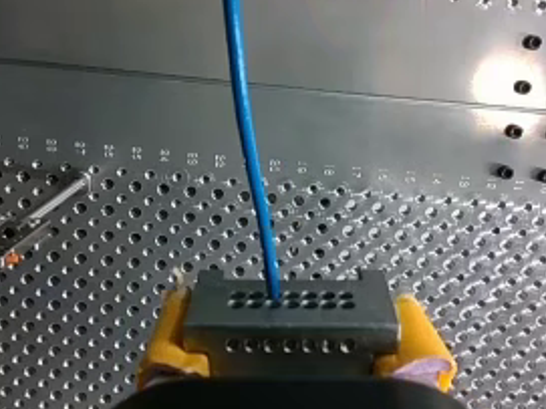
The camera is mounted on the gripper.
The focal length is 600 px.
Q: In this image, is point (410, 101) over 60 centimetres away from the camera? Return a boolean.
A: false
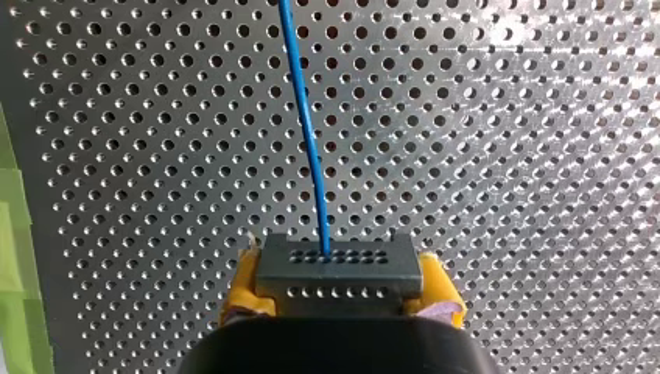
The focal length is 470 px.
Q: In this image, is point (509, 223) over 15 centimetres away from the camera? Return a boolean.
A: true
